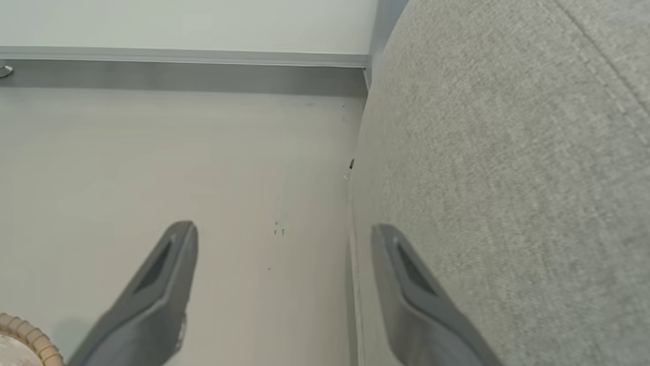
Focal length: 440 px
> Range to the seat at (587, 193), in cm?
The camera is 12.3 cm from the seat at (587, 193).
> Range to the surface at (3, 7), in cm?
The camera is 51.3 cm from the surface at (3, 7).
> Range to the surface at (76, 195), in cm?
The camera is 48.0 cm from the surface at (76, 195).
